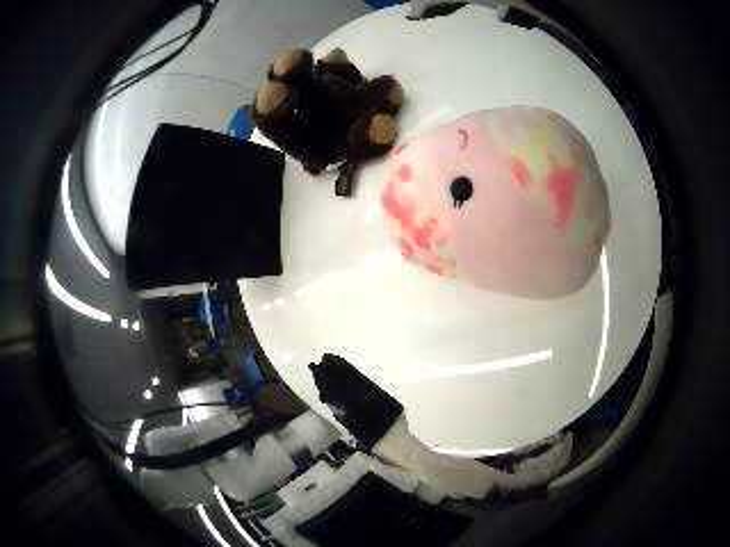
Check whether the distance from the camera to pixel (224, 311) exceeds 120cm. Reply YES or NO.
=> YES.
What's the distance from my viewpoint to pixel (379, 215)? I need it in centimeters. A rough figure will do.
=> About 19cm.
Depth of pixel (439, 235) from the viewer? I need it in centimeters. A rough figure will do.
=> About 8cm.
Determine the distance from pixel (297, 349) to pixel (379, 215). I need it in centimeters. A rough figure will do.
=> About 30cm.
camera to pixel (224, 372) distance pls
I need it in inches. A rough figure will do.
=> About 173in.
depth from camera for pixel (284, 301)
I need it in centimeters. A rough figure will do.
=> About 33cm.
